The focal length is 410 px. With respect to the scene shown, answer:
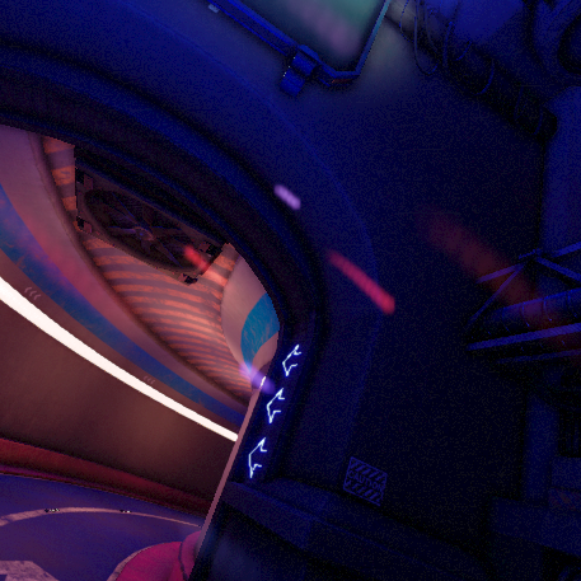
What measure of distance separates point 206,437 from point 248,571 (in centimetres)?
3837

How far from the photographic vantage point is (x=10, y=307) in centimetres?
2197

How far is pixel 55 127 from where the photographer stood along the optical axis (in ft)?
38.7

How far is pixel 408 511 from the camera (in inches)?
324

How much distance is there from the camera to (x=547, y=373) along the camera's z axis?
10.4 meters

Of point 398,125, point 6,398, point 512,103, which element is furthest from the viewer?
point 6,398

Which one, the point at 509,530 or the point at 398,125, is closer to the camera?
the point at 509,530

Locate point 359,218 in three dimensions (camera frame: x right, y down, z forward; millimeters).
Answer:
(1635, -1766, 9816)

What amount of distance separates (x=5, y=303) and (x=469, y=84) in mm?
23780

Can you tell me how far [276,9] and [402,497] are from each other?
36.9 ft

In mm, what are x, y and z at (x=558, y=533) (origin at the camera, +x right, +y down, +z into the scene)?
(4817, 4358, 7729)

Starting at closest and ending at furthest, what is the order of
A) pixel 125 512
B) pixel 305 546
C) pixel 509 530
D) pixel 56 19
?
1. pixel 305 546
2. pixel 509 530
3. pixel 56 19
4. pixel 125 512

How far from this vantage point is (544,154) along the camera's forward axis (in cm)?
1432

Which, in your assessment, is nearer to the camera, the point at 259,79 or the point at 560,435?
the point at 560,435

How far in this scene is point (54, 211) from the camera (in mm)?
17016

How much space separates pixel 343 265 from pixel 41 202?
13.3 meters

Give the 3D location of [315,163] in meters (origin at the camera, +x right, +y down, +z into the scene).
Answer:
(0.61, -3.16, 9.97)

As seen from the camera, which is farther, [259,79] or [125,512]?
[125,512]

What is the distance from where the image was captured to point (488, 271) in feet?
37.1

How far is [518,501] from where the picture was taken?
339 inches

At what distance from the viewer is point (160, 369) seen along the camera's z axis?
36.7 meters

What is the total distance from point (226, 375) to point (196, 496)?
1405 cm

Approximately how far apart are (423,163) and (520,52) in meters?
5.95
